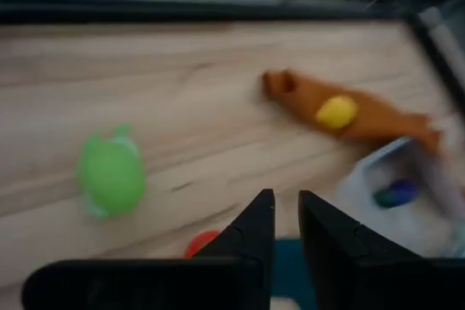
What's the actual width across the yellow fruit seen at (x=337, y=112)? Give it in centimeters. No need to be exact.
5 centimeters
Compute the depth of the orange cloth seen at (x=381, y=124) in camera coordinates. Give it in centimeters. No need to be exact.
The depth is 40 centimeters.
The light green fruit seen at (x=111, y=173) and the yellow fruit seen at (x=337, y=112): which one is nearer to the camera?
The closer one is the light green fruit.
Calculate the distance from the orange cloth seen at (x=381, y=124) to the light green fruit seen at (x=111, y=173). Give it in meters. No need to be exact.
Looks like 0.34 meters.
